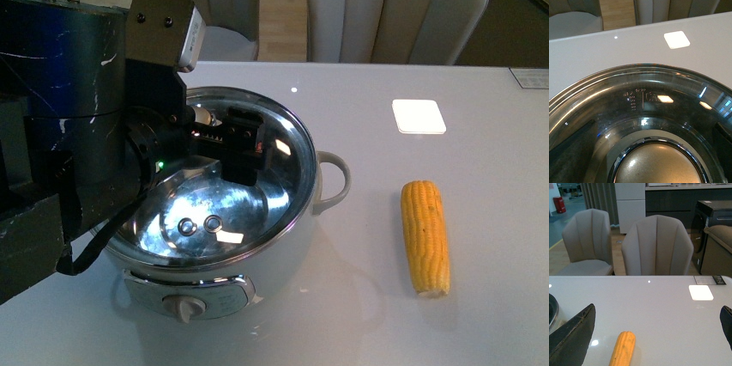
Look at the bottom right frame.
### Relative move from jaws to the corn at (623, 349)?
Left by 0.06 meters, then down by 0.28 meters, then forward by 0.16 meters.

